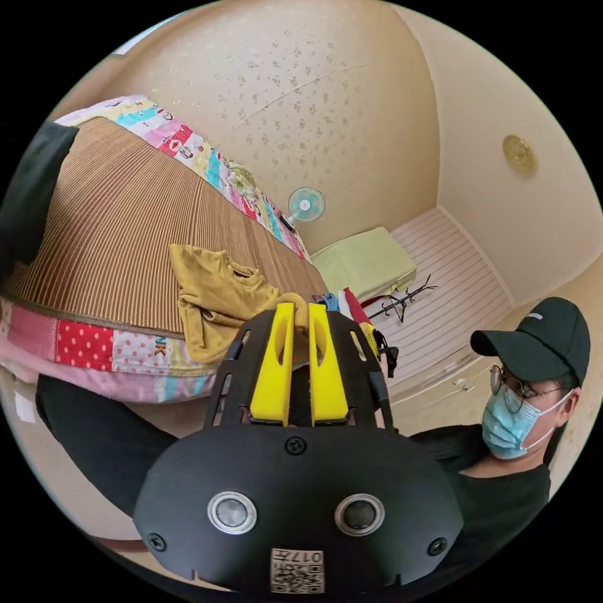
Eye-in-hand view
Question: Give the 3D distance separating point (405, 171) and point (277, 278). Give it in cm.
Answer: 212.2 centimeters

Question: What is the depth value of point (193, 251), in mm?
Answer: 396 millimeters

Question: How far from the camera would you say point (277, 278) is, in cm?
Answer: 81.3 centimeters

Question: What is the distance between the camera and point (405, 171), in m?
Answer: 1.539 meters

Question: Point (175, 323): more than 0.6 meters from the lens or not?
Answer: No

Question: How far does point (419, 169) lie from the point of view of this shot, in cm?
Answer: 153.3 centimeters

